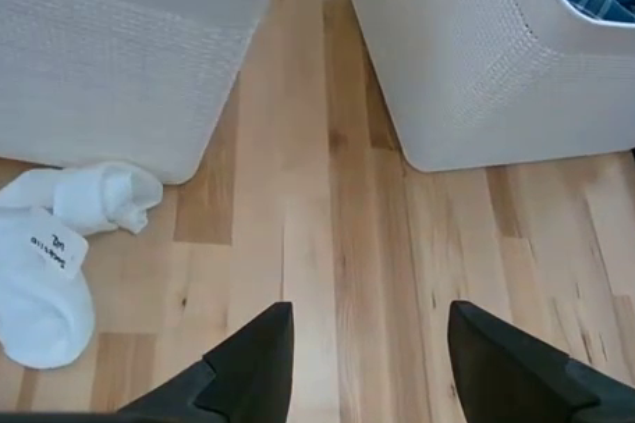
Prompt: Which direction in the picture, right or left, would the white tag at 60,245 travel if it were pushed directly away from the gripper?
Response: left

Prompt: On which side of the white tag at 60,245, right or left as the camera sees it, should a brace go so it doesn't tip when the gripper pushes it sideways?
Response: left

